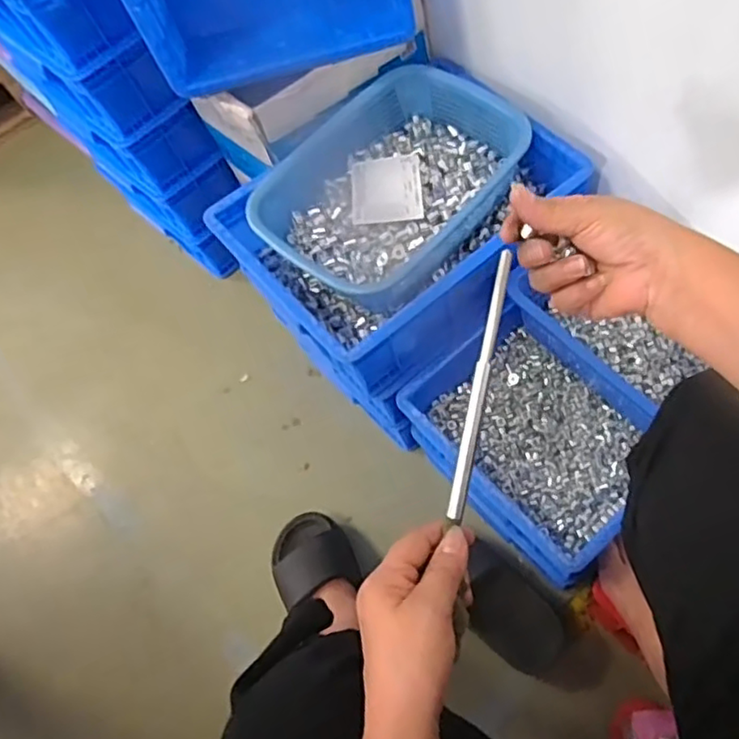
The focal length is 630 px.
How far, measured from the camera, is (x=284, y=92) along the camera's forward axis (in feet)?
2.694

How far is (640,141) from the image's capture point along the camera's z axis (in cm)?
73.1

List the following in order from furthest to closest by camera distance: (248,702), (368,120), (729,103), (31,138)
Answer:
(31,138) → (368,120) → (729,103) → (248,702)

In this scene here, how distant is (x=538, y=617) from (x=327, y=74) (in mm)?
740

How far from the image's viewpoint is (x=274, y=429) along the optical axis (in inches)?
41.40

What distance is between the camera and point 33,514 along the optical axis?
1067 mm

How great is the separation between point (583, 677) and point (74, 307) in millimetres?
1084

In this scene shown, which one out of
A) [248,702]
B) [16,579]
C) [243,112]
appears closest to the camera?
[248,702]

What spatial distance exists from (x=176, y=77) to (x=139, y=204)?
1.144 ft

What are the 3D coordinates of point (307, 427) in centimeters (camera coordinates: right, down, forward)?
(-8.9, 9.6, 104.0)

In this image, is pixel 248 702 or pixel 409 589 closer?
pixel 409 589

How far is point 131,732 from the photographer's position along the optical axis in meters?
0.874

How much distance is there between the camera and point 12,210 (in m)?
1.415

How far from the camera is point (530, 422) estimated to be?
0.816m

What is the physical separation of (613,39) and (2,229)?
1212 millimetres

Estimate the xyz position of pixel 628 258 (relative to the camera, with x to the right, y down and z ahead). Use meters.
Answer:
(0.168, -0.071, 0.383)

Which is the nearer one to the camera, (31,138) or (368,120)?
(368,120)

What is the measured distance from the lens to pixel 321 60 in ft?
2.713

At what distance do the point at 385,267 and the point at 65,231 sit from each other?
33.37 inches

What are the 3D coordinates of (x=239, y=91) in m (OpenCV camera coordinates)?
(-0.151, -0.347, 0.848)

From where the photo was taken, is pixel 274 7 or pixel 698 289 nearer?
pixel 698 289

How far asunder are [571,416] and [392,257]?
307 millimetres

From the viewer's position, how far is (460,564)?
1.296 ft
